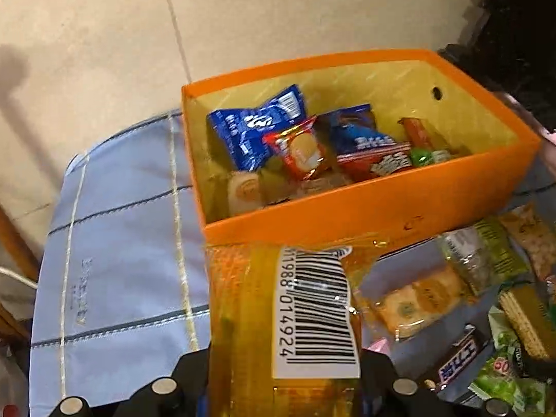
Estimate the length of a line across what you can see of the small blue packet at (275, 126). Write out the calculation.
Physical size ≈ 9.9 cm
Edge pixels: (224, 144), (306, 117)
Apparent size = √((306 − 224)² + (144 − 117)²) = 86 px
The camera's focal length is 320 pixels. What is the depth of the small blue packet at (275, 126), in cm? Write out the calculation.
Depth = focal length × physical size / apparent size = 320 × 9.9 / 86 = 36.8 cm
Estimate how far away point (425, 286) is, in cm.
26.8
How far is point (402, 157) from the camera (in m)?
0.33
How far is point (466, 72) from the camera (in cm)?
37.4
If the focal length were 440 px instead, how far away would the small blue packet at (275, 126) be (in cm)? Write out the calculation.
Depth = focal length × physical size / apparent size = 440 × 9.9 / 86 = 50.7 cm
